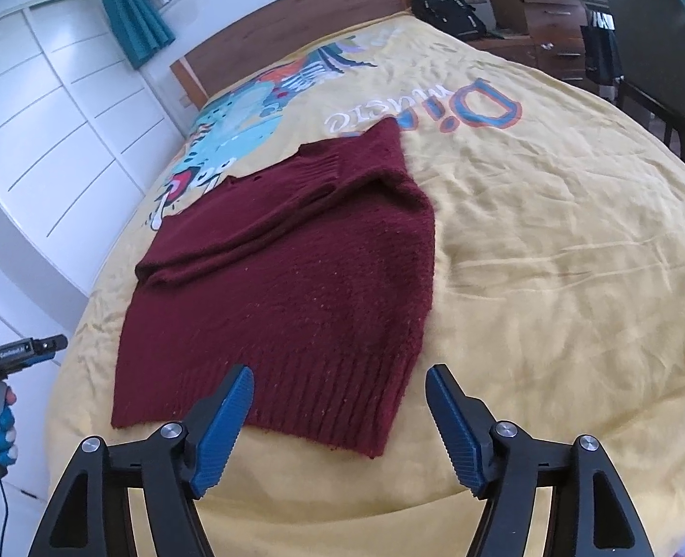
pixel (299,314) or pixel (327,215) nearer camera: Pixel (299,314).
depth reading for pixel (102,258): 42.0 inches.
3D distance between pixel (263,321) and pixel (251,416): 3.8 inches.
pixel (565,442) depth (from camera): 5.3 inches.
